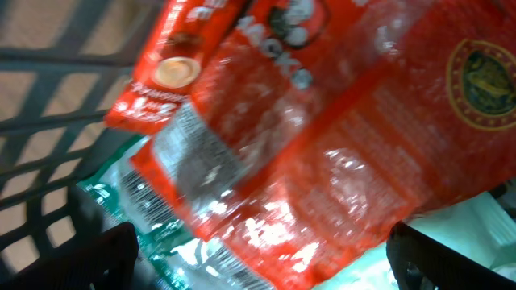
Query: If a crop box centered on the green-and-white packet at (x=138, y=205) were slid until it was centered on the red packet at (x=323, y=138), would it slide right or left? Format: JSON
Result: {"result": "right"}
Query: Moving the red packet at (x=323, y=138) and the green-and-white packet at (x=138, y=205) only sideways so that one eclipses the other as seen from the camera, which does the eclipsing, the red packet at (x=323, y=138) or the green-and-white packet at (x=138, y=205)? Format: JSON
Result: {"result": "the red packet"}
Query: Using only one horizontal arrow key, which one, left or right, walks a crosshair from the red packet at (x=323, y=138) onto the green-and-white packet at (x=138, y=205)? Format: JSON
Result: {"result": "left"}
